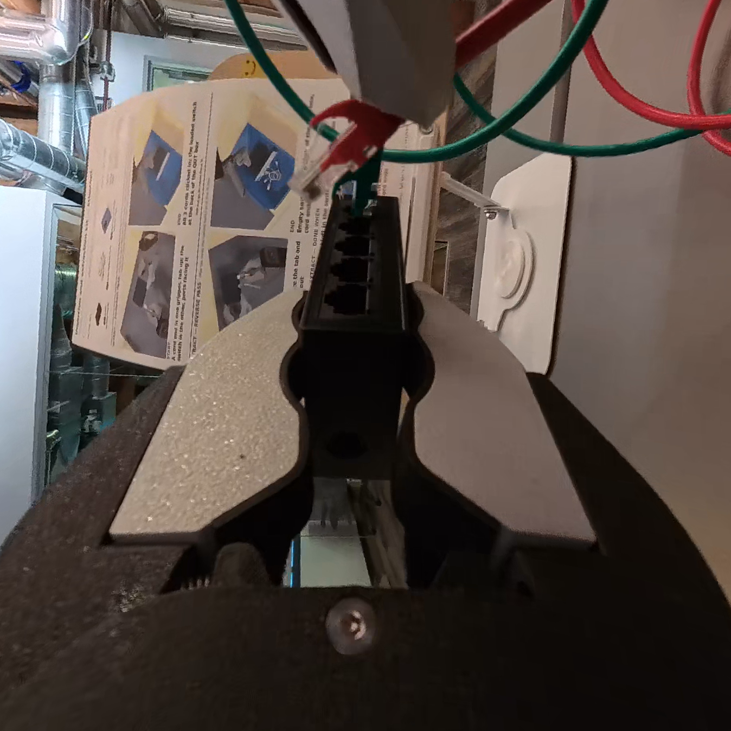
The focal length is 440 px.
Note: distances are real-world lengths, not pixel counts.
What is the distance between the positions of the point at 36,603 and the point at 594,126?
0.43 meters

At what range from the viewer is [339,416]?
4.32 inches

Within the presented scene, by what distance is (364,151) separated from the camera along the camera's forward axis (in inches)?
3.84

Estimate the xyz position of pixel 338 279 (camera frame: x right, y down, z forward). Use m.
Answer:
(-0.007, -0.025, 0.118)

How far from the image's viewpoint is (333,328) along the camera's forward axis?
94mm

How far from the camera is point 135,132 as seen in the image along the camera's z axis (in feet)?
1.42

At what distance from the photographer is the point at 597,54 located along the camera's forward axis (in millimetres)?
243

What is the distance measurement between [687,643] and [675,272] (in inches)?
11.05

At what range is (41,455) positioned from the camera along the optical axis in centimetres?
263.9

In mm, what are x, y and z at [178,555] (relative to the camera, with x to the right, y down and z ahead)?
(-26, 25, 63)

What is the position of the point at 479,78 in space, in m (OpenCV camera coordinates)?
(0.677, -1.728, 2.419)

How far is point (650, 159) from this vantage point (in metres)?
0.29

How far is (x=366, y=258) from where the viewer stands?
11.8cm

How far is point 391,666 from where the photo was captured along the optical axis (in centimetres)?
5.0

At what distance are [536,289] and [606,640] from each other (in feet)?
1.33
